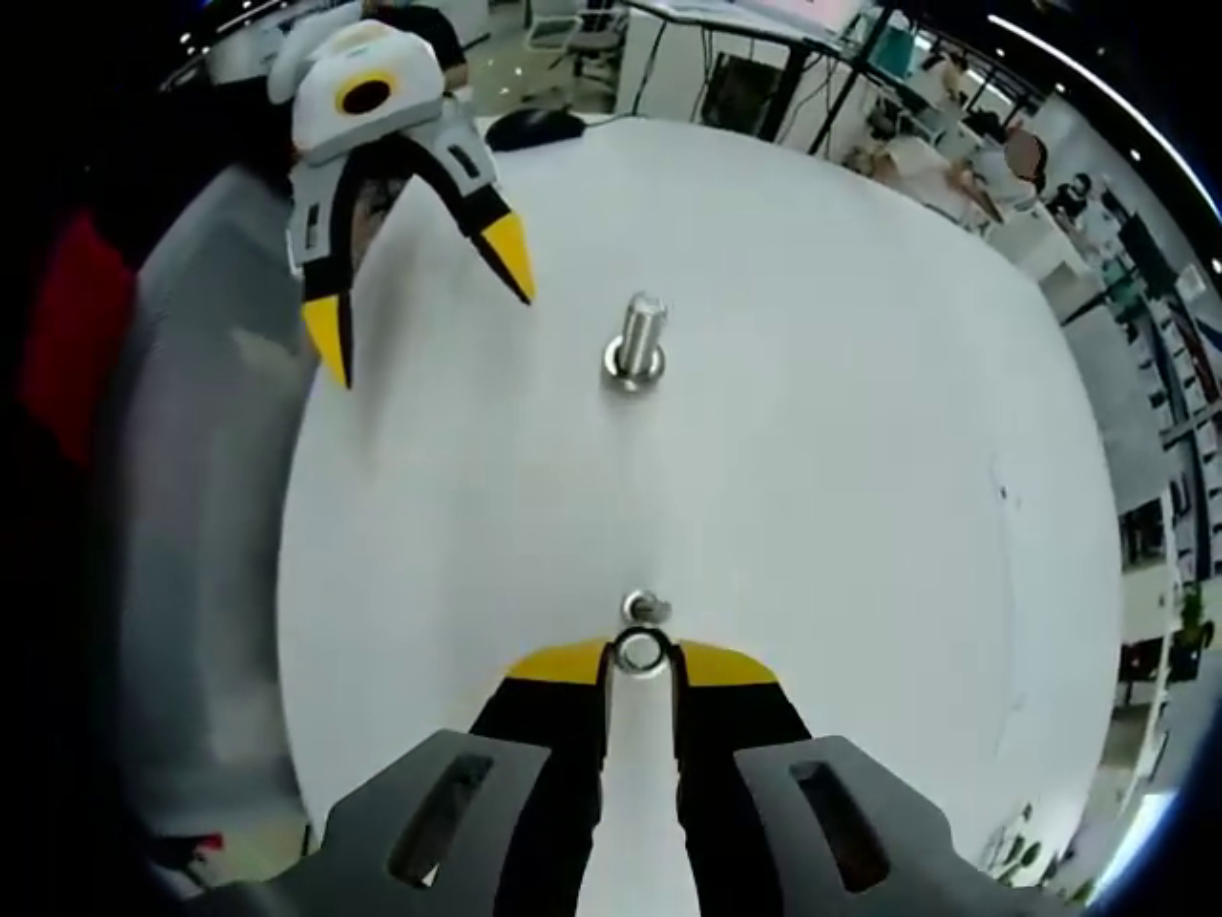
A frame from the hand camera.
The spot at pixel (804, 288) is 0.000 m above the table.
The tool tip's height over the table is 0.077 m.
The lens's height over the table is 0.214 m.
